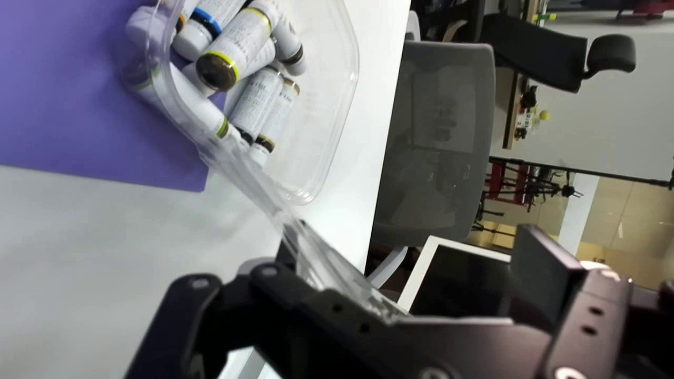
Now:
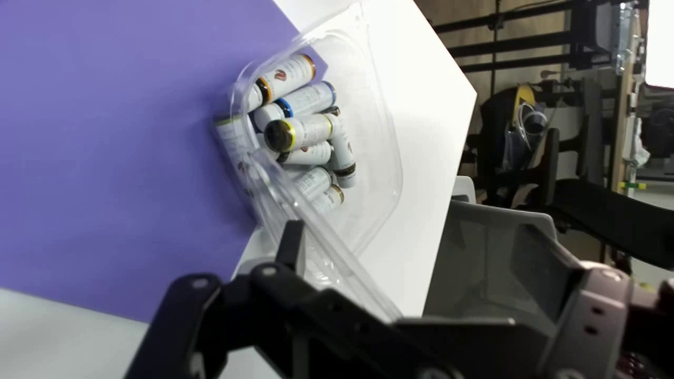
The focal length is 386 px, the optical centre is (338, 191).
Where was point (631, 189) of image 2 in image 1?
[542, 21]
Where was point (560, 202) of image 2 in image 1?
[488, 39]
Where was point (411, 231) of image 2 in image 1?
[374, 71]
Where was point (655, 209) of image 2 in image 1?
[567, 36]
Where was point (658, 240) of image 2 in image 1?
[567, 66]
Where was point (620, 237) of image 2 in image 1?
[536, 67]
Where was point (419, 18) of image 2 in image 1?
out of view
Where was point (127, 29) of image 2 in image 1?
out of view
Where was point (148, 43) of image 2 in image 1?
out of view
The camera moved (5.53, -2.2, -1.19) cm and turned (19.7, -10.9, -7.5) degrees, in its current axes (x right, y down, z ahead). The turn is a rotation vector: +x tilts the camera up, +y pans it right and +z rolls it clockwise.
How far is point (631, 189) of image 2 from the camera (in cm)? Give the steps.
In image 1: (542, 21)
Lens distortion: small
Without the rotation = (542, 21) rotated by (-19.7, 10.9, 7.5) degrees = (640, 185)
Parallax in x = 640 − 631 = 9 px, too small to triangulate
Estimated depth ≈ 268.3 cm
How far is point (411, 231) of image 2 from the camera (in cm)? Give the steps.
In image 1: (374, 71)
Lens distortion: small
Without the rotation = (374, 71) rotated by (-19.7, 10.9, 7.5) degrees = (454, 216)
Parallax in x = 454 − 411 = 43 px
Pixels from centre = 454 − 338 = 116 px
Depth = (focal length × move right − pixels from centre × move ahead) ÷ parallax = (386 × 5.53 − 116 × (-1.19)) ÷ 43 = (2134.58 − (-138.04)) ÷ 43 = 2272.62 ÷ 43 = 52.9 cm
